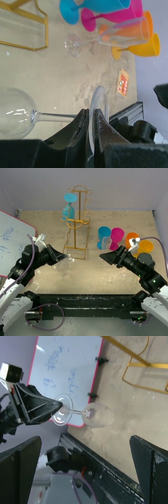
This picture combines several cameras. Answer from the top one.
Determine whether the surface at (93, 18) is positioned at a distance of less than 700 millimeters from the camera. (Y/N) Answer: Y
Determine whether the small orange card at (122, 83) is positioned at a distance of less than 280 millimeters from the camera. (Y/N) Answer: N
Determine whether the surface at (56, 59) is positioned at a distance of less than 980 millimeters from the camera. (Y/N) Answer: Y
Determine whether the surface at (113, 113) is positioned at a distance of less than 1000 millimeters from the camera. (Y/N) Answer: Y
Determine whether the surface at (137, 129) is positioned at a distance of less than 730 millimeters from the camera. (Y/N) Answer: Y
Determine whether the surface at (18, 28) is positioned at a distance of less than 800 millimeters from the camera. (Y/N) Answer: Y
